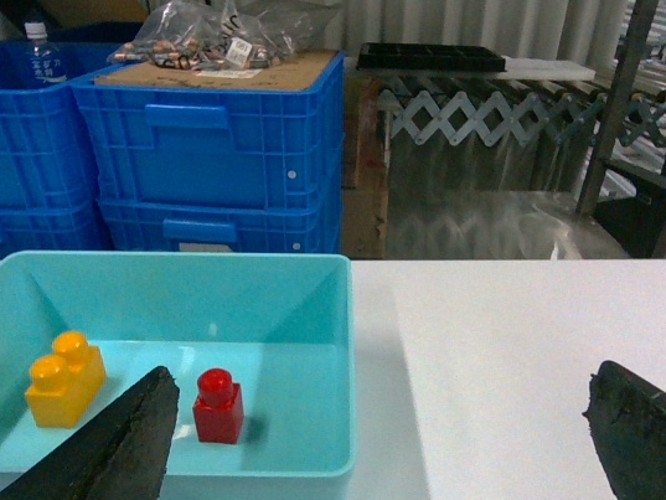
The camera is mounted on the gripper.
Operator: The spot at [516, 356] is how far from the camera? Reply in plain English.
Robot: About 49.5 cm from the camera.
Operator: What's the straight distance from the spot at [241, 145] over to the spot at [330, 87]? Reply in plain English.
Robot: roughly 19.7 cm
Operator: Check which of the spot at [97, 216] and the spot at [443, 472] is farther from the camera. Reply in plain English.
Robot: Farther: the spot at [97, 216]
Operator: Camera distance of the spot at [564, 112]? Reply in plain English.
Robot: Around 156.3 cm.
